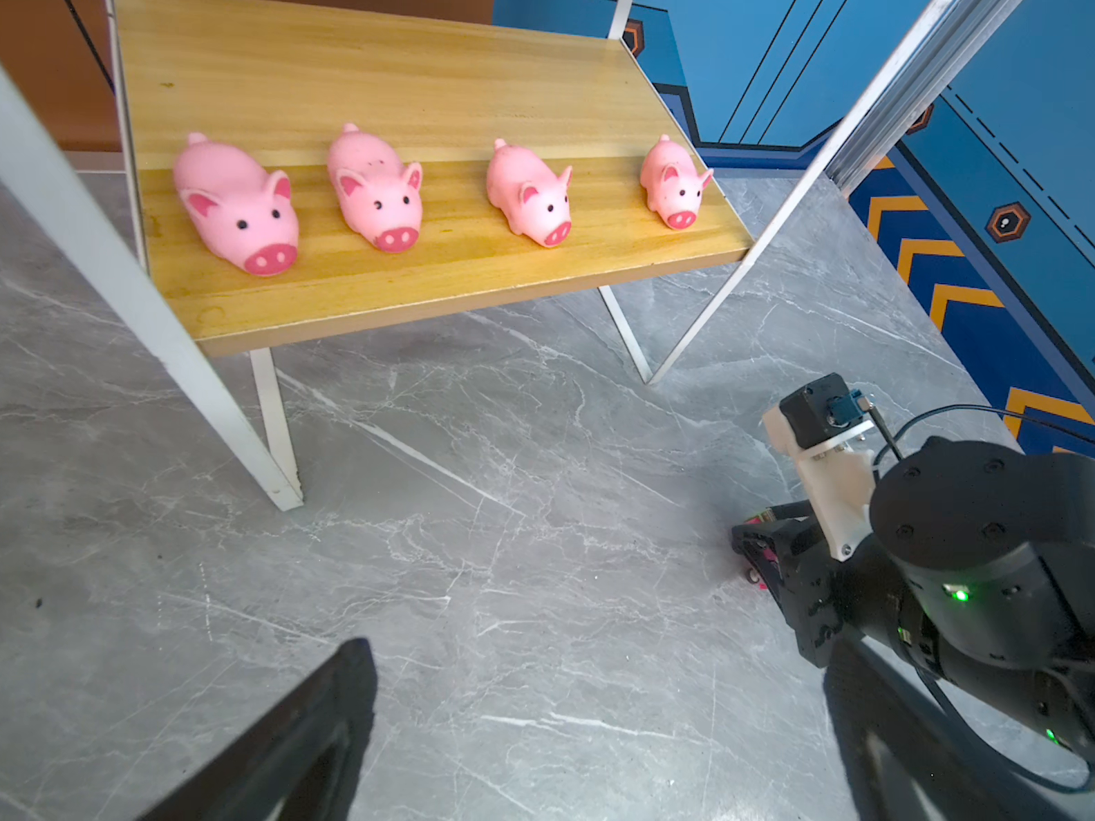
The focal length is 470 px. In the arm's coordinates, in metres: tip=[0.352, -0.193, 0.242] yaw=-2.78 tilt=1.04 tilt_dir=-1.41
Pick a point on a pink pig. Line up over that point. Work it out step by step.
Pink pig: at (236, 200)
Going straight down, the gripper lands at: (476, 688)
Error right in the picture: about -0.119 m
Error up in the picture: about 0.133 m
Picture right, in the arm's axes = (cos(yaw), sin(yaw)) = (cos(-2.78), sin(-2.78)) = (-0.935, -0.354)
Picture up, in the arm's axes = (-sin(yaw), cos(yaw)) = (0.354, -0.935)
Move = error right * picture right + error up * picture up = -0.119 * (-0.935, -0.354) + 0.133 * (0.354, -0.935) = (0.158, -0.082) m
Target = tip + move = (0.352, -0.193) + (0.158, -0.082) = (0.510, -0.275) m
Length of the move = sqrt(0.158^2 + (-0.082)^2) = 0.178 m
Lined up before moving (within 0.02 m)? 0.178 >= 0.02, so no
